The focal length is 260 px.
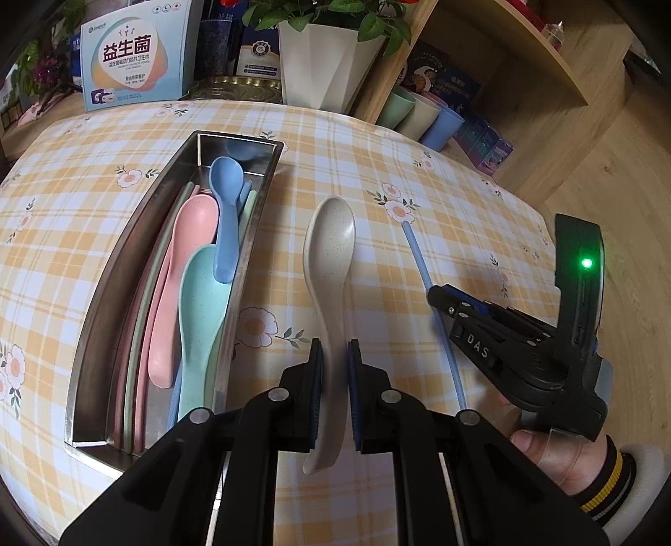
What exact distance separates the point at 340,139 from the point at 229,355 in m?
0.329

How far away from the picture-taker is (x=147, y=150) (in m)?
0.223

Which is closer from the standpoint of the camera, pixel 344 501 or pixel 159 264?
pixel 344 501

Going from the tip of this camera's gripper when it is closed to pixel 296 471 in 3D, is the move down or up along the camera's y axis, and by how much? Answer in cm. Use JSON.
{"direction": "down", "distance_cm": 8.6}

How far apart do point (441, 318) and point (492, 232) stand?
229mm

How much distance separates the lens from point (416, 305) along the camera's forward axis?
0.739ft

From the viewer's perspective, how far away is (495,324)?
143 mm

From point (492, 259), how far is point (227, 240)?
13.04 inches

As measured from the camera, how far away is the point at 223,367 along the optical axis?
0.115m

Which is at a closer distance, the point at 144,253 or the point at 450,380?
the point at 144,253

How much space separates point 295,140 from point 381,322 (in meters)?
0.256

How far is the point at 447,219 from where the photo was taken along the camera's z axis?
32.0cm

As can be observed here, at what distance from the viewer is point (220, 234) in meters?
0.160

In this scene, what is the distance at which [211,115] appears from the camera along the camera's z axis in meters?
0.291

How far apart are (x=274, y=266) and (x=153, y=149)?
0.227 meters

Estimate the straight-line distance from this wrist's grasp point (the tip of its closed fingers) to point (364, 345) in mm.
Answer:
66

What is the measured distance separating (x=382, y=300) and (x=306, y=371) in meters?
0.136

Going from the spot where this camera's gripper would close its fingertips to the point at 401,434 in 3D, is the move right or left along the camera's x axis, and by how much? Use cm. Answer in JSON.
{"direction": "right", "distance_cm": 1.8}

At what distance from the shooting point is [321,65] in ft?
0.930

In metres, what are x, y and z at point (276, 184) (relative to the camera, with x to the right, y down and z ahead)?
(-0.059, -0.097, 0.249)

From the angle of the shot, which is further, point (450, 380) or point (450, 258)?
point (450, 258)

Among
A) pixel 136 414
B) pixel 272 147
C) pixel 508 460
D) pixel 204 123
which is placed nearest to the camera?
pixel 508 460

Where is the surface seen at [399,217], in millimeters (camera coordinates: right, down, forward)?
(75, -71, 284)

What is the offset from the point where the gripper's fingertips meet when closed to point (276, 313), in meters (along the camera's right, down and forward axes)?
(-0.041, -0.010, 0.051)

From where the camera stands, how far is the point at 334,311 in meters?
0.127

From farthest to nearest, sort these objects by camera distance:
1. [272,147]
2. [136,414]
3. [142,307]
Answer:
[272,147]
[142,307]
[136,414]

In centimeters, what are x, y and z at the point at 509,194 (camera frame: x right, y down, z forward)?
(41.3, -19.9, 48.1)
